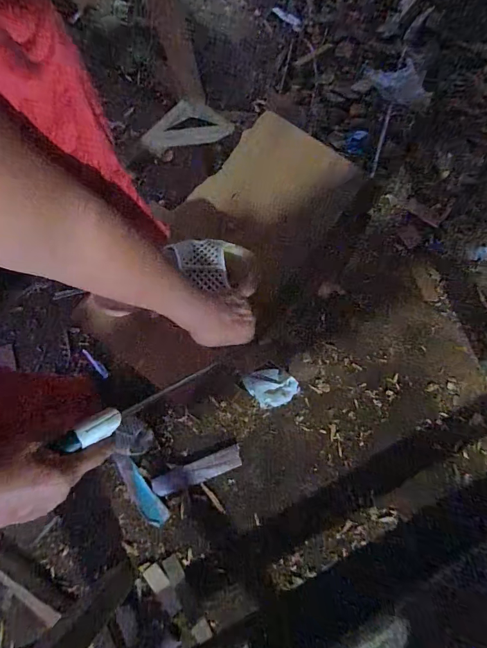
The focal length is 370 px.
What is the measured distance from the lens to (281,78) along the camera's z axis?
4.094ft

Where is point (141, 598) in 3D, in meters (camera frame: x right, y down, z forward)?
(-0.241, 0.650, 0.884)

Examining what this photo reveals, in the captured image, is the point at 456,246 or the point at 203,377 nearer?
the point at 203,377

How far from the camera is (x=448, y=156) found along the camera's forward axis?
120.5 centimetres

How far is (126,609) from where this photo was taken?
0.877 m

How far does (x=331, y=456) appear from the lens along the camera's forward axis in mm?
956

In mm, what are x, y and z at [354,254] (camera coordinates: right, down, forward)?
(327, -205, 1097)

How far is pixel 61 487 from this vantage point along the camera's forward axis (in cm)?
32.8

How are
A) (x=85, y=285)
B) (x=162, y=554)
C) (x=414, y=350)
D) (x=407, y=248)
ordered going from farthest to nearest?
(x=407, y=248) → (x=414, y=350) → (x=162, y=554) → (x=85, y=285)

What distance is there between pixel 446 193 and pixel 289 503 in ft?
3.421

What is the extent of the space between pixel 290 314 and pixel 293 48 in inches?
38.59

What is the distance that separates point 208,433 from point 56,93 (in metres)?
0.861

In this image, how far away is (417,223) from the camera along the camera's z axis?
1159 millimetres

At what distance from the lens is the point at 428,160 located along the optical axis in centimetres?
120.4

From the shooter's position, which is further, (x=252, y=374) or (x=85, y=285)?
(x=252, y=374)

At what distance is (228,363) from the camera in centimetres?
102.5

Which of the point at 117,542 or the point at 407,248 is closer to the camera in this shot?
the point at 117,542

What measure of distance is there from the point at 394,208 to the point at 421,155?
213 millimetres

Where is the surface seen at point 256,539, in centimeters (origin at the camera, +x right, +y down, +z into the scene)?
(3.2, 52.5, 90.8)

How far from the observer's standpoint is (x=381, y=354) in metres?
1.010

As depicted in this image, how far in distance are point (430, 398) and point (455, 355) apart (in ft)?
0.463

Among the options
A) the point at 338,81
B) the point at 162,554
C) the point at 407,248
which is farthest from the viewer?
the point at 338,81

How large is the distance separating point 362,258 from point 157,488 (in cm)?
84.0
